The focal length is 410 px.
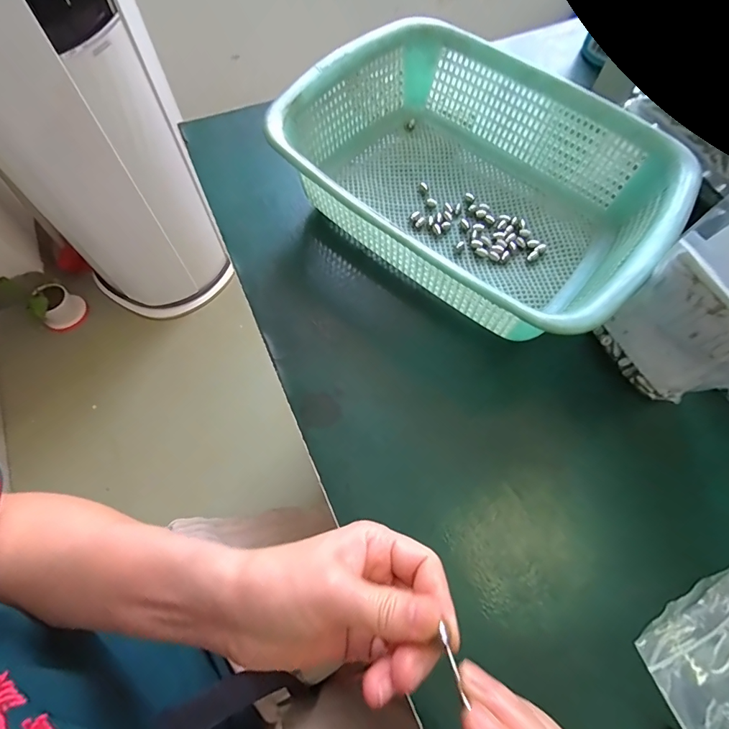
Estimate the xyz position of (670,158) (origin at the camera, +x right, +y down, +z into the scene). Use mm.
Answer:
(236, -159, 315)

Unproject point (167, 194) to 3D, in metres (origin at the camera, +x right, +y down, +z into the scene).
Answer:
(-0.489, -0.421, 1.011)

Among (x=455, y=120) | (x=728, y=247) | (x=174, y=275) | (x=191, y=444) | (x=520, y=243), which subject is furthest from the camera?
(x=174, y=275)

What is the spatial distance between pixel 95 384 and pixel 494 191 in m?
1.150

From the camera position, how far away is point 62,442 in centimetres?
103.8

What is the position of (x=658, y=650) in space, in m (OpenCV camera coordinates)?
(0.164, 0.159, 0.228)

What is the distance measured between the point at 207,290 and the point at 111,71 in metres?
0.586

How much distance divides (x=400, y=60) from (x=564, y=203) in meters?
0.204

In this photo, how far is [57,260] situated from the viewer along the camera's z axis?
1201 millimetres

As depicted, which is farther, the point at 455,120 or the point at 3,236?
the point at 3,236

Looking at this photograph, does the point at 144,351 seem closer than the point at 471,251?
No

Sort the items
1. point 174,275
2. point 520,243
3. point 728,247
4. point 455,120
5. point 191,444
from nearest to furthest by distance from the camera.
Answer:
point 728,247 → point 520,243 → point 455,120 → point 191,444 → point 174,275

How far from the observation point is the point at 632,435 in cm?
32.9

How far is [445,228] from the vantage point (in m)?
0.374

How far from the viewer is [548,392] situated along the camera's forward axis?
0.361 meters

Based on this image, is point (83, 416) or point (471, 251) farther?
point (83, 416)

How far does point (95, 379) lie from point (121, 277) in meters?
0.302

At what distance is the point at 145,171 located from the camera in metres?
0.940

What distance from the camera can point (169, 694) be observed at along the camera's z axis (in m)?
0.286

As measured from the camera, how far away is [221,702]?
0.296m

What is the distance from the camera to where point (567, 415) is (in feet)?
1.160

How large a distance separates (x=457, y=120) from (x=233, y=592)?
448mm

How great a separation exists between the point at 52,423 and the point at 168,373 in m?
0.304
